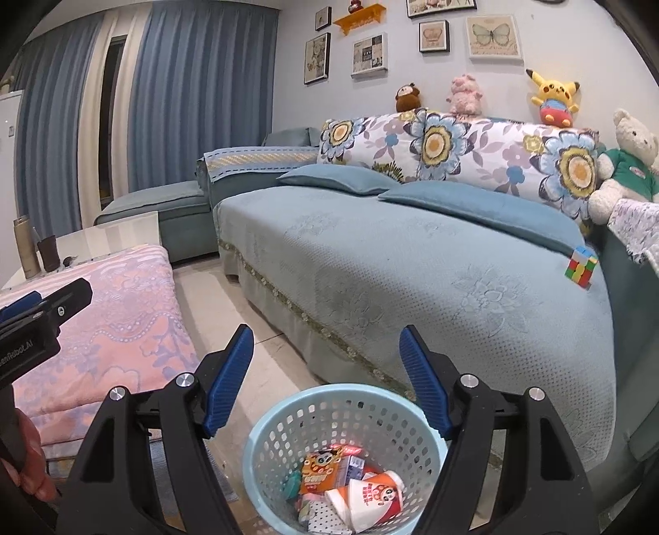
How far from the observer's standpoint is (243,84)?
80.13 inches

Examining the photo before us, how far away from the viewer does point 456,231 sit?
536 mm

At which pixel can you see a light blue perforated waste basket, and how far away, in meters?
(288, 416), 0.344 meters

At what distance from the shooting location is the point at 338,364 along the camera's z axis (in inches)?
22.71

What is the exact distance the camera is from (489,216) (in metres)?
0.568

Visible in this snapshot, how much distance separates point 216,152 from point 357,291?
115.1cm

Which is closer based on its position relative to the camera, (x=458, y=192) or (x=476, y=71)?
(x=458, y=192)

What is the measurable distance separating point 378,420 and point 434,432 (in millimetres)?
115

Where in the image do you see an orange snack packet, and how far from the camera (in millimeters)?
[321,471], 337 millimeters

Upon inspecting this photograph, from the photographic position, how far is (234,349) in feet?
0.300

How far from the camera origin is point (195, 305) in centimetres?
102.6

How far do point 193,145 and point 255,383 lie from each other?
227.7 centimetres

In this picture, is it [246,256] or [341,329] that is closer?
[341,329]

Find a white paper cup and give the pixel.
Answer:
[371, 500]

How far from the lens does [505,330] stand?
0.894 feet

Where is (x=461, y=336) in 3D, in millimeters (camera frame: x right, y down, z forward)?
(187, 99, 314)

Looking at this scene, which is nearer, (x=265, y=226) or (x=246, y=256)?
(x=265, y=226)

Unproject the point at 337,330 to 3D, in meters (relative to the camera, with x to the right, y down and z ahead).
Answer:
(0.019, 0.143, 0.553)

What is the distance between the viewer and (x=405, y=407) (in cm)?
33.8

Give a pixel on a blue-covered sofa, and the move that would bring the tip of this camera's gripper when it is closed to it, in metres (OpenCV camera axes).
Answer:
[412, 264], offset (0.143, -0.041, 0.295)

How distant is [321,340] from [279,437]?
30.3 cm
